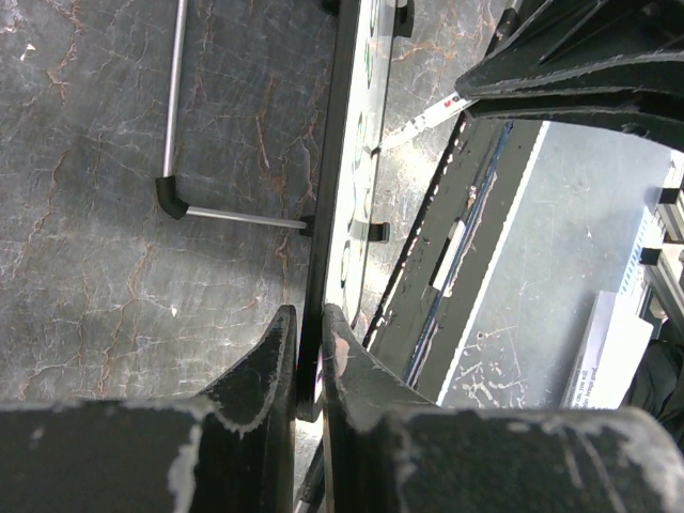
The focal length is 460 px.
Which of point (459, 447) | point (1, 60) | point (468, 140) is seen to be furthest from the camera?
point (468, 140)

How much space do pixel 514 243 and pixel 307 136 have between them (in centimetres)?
29.3

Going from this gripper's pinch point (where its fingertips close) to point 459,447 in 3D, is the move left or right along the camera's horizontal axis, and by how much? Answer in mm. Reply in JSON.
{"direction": "right", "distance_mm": 19}

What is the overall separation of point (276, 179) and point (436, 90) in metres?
0.18

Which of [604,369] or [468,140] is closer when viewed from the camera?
[468,140]

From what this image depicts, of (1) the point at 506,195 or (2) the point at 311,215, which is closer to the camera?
(2) the point at 311,215

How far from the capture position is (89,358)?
24.1cm

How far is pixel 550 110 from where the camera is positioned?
0.22 meters

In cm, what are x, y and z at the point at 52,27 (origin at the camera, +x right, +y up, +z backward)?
(-13.9, 11.0, -21.2)

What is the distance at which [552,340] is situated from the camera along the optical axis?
60.0 centimetres

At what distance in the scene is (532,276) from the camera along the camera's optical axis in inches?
21.49

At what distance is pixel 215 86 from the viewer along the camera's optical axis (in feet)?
0.88

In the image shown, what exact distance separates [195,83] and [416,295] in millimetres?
254

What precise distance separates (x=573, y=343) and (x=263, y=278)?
0.51 m

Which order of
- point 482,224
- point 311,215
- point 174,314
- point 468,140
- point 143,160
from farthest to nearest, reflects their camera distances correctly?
point 482,224
point 468,140
point 311,215
point 174,314
point 143,160

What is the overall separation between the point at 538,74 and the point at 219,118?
0.17m

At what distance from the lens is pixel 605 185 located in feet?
2.13

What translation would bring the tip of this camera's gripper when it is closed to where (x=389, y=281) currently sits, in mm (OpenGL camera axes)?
(50, -2, -242)

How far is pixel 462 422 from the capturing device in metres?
0.03

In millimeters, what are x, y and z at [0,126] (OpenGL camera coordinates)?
(-158, 60, -203)

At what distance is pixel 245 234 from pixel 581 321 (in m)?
0.54

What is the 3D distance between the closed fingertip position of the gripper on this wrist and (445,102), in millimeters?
153

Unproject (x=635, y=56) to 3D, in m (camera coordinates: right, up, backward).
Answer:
(0.114, 0.078, -0.185)

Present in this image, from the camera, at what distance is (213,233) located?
0.28m

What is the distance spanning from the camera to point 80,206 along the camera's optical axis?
229 millimetres

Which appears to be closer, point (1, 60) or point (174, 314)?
point (1, 60)

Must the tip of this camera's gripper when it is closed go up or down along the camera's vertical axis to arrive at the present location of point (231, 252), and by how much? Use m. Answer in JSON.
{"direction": "up", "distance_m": 0.021}
